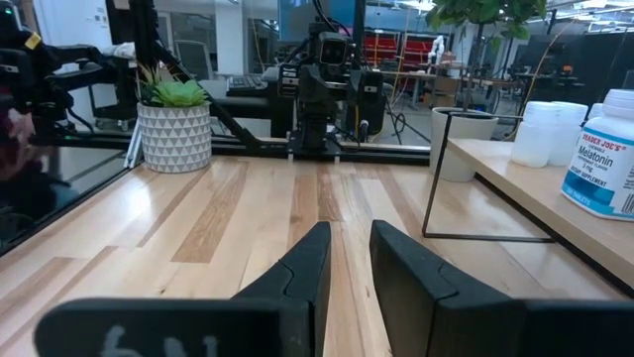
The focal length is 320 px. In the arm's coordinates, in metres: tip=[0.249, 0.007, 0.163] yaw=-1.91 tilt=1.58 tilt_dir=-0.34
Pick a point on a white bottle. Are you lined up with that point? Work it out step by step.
White bottle: pixel (597, 187)
Spot straight below the gripper: below the picture
Offset right in the picture: about 0.192 m
Offset up in the picture: about 0.122 m
Picture right, in the arm's axes = (cos(yaw), sin(yaw)) = (cos(-1.91), sin(-1.91)) = (-0.333, -0.943)
Picture up, in the arm's axes = (-sin(yaw), cos(yaw)) = (0.943, -0.333)
Move = offset right * picture right + offset up * picture up = 0.192 * (-0.333, -0.943) + 0.122 * (0.943, -0.333) = (0.051, -0.222) m
New position = tip + move = (0.249, 0.007) + (0.051, -0.222) = (0.300, -0.215) m
Distance to move = sqrt(0.051^2 + (-0.222)^2) = 0.228 m
Lined up (within 0.02 m)? 0.228 >= 0.02, so no
